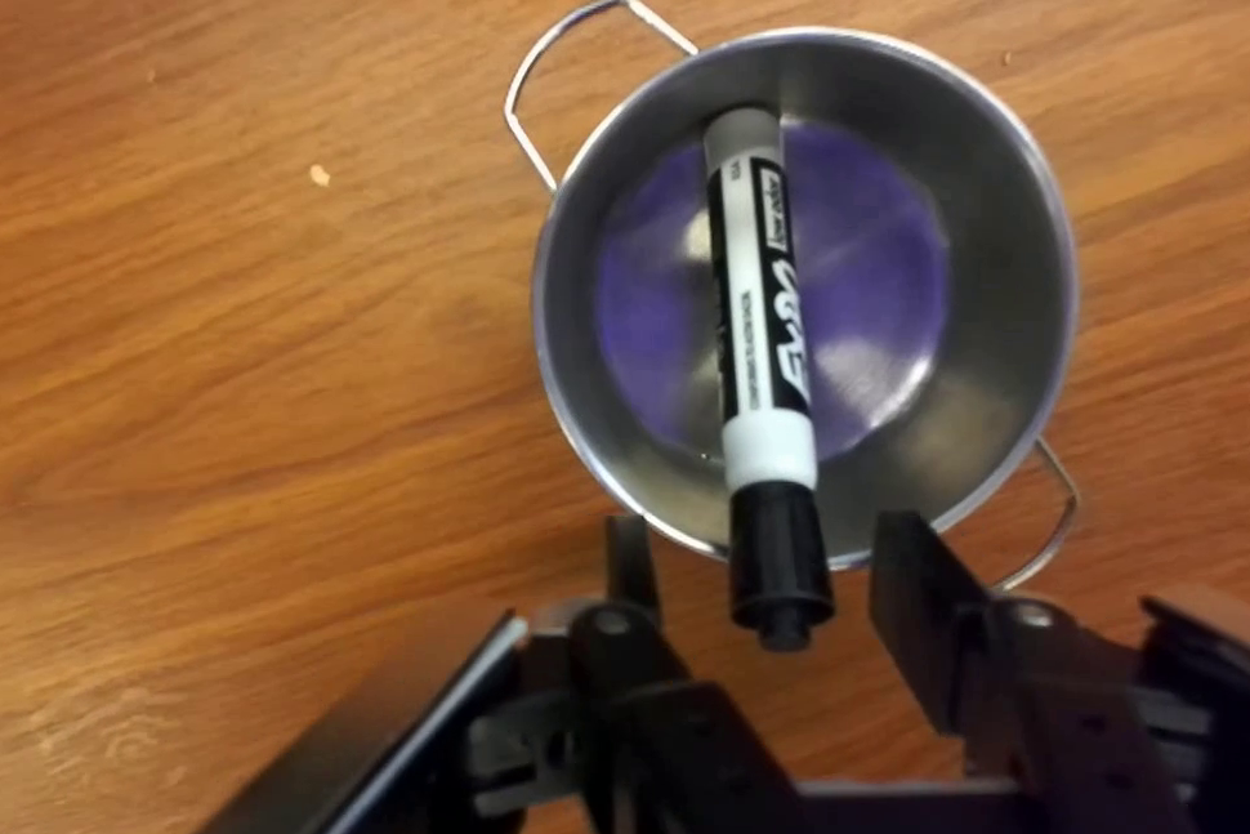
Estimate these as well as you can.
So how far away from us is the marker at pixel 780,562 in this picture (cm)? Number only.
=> 14.6
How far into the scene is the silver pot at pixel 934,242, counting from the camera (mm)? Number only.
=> 205
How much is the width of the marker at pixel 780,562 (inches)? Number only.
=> 0.6
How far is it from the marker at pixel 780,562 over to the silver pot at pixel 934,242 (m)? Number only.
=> 0.097
